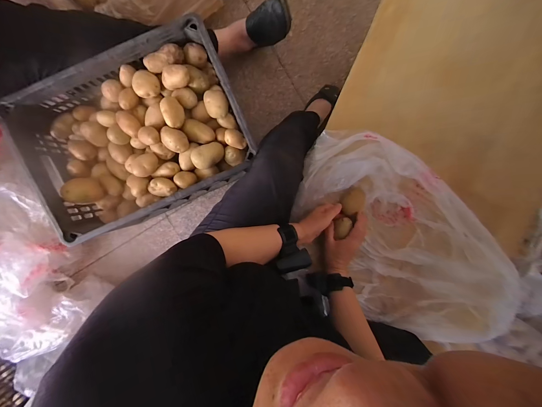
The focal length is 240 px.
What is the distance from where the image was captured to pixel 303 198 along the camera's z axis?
1.718 feet

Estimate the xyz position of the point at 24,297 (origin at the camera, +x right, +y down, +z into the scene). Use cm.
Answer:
(-69.8, 26.6, 67.5)

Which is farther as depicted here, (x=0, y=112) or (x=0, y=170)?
(x=0, y=170)

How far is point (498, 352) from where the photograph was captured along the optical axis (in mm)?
752

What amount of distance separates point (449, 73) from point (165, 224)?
1140 millimetres

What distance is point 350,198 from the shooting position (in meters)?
0.56

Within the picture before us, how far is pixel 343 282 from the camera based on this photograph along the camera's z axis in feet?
1.72

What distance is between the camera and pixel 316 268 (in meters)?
0.56

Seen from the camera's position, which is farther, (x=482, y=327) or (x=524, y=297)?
(x=524, y=297)

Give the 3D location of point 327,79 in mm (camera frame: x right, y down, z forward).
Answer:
(206, -455, 871)

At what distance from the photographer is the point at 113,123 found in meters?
0.57

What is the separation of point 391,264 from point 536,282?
0.49 metres

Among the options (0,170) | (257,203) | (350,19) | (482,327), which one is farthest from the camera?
(350,19)

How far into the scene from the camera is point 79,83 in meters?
0.55

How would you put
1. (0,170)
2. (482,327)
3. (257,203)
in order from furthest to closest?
(0,170) → (482,327) → (257,203)

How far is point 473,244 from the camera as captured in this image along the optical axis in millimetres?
504

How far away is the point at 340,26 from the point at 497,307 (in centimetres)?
94.2

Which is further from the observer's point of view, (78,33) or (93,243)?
(93,243)

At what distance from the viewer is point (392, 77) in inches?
22.39

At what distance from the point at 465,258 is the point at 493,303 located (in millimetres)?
101

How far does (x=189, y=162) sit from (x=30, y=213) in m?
0.55

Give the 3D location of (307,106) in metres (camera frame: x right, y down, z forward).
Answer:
(0.122, -0.325, 0.801)

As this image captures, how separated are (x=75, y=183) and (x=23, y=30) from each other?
1.007 feet
